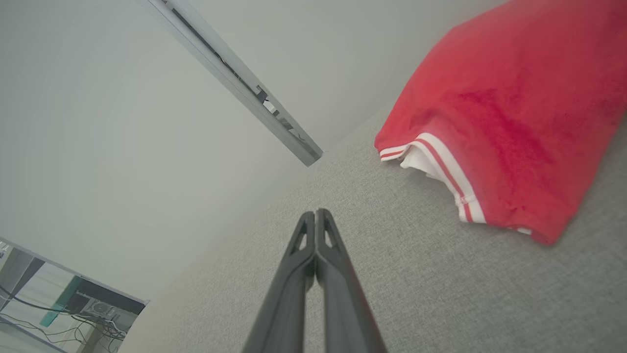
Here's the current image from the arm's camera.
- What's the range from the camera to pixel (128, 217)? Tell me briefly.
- In camera coordinates, pixel (128, 217) has a depth of 782 mm.
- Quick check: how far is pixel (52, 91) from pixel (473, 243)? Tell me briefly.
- The Euclidean distance from pixel (52, 91) to pixel (473, 243) measures 882 mm.
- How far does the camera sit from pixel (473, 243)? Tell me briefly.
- The camera depth at pixel (473, 243) is 166 mm.
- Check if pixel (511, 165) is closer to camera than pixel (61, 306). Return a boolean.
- true
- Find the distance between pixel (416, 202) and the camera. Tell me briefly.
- Pixel (416, 202) is at a depth of 218 mm.
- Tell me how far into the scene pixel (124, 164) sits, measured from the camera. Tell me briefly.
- Along the camera's viewing axis, pixel (124, 164) is 685 mm out.
